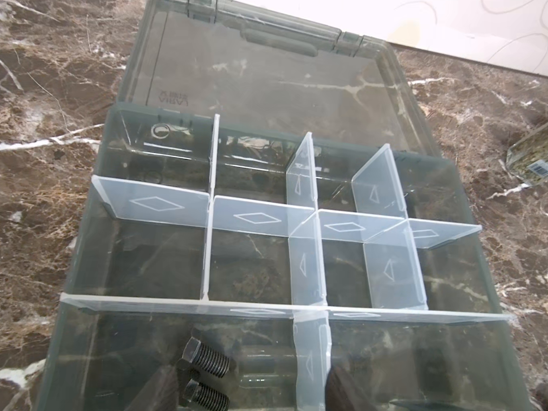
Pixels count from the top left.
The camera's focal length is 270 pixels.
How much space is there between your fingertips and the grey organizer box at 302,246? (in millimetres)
119
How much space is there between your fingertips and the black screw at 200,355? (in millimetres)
92
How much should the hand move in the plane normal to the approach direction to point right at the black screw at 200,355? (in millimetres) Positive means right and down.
(-31, 61)
